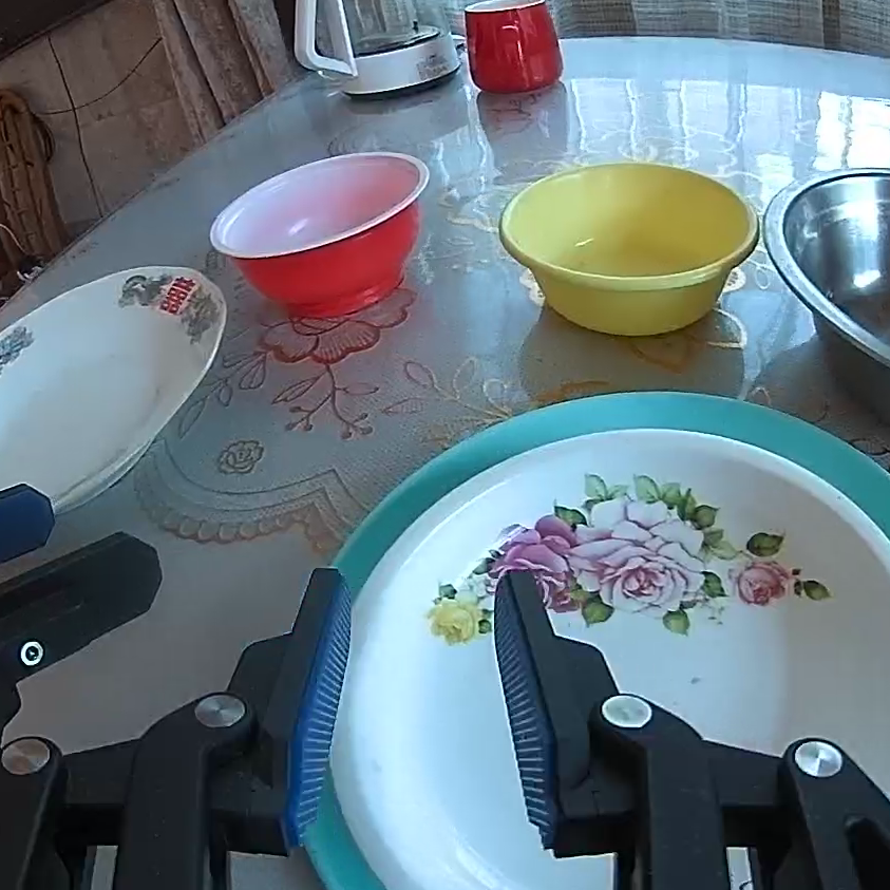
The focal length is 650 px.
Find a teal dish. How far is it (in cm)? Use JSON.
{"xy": [831, 460], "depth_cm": 18.8}
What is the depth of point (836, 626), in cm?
14.3
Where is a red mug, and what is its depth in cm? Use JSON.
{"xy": [508, 36], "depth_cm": 51.5}
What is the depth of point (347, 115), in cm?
61.3
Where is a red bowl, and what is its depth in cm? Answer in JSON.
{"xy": [308, 256], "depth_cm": 28.2}
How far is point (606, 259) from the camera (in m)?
0.314
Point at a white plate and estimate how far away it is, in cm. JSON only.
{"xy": [74, 389], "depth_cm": 32.4}
